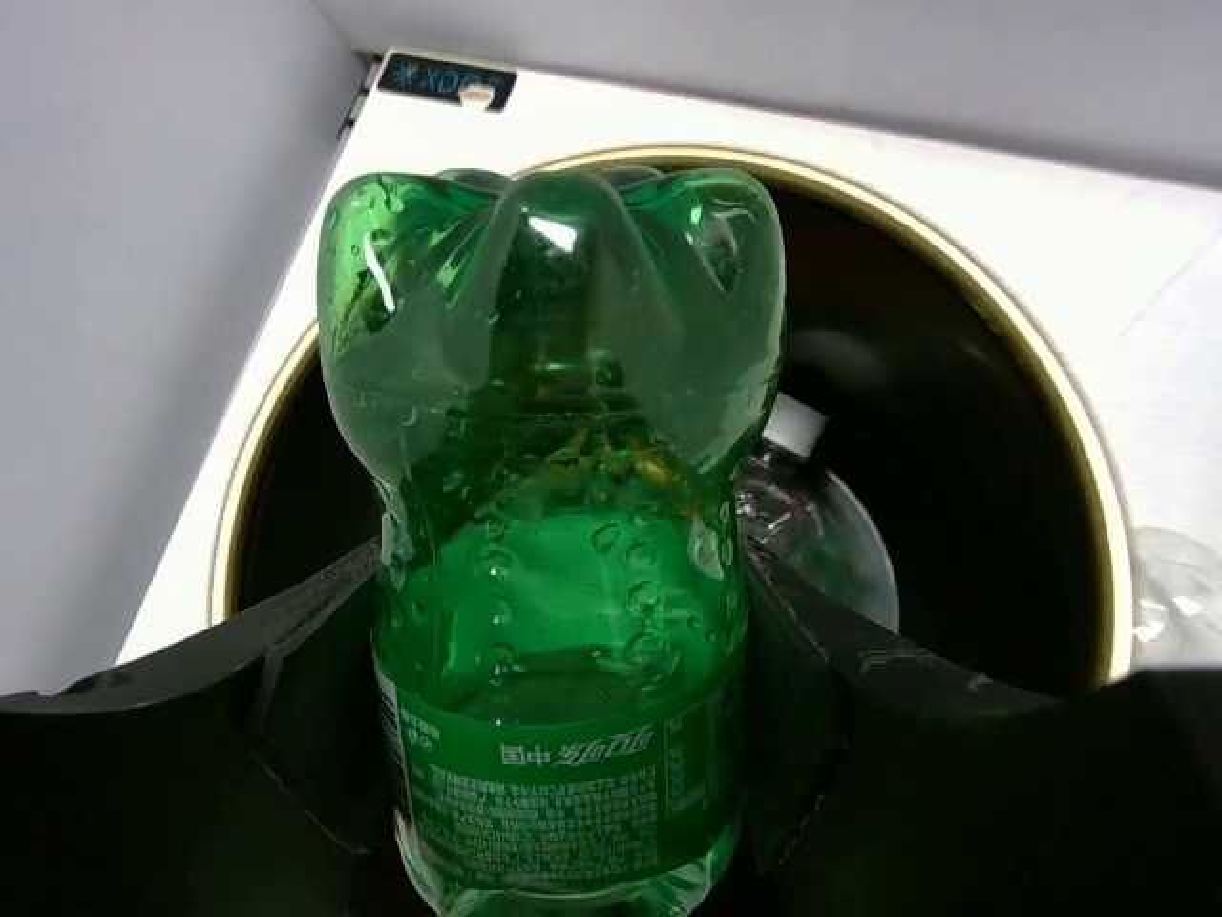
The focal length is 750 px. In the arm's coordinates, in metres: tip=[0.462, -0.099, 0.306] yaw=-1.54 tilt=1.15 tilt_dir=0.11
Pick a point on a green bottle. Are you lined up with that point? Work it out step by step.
Green bottle: pixel (554, 344)
Going straight down, the gripper lands at: (569, 550)
Gap right in the image ≈ 0.011 m
Gap up in the image ≈ 0.016 m
Image right, in the arm's axes = (cos(yaw), sin(yaw)) = (cos(-1.54), sin(-1.54)) = (0.031, -1.000)
Image up, in the arm's axes = (-sin(yaw), cos(yaw)) = (1.000, 0.031)
Move = gap right × image right + gap up × image up = 0.011 × (0.031, -1.000) + 0.016 × (1.000, 0.031) = (0.016, -0.011) m
Goal = tip + move = (0.462, -0.099) + (0.016, -0.011) = (0.478, -0.110) m
Distance to move = √(0.016² + (-0.011)²) = 0.019 m
Lined up (within 0.02 m)? 0.019 < 0.02, so yes
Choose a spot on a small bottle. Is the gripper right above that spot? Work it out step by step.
Small bottle: pixel (799, 511)
Going straight down, the gripper lands at: (569, 550)
Gap right in the image ≈ 0.060 m
Gap up in the image ≈ 0.041 m
Image right, in the arm's axes = (cos(yaw), sin(yaw)) = (cos(-1.54), sin(-1.54)) = (0.031, -1.000)
Image up, in the arm's axes = (-sin(yaw), cos(yaw)) = (1.000, 0.031)
Move = gap right × image right + gap up × image up = 0.060 × (0.031, -1.000) + 0.041 × (1.000, 0.031) = (0.043, -0.059) m
Goal = tip + move = (0.462, -0.099) + (0.043, -0.059) = (0.505, -0.158) m
Distance to move = √(0.043² + (-0.059)²) = 0.073 m
Lined up (within 0.02 m)? 0.073 ≥ 0.02, so no
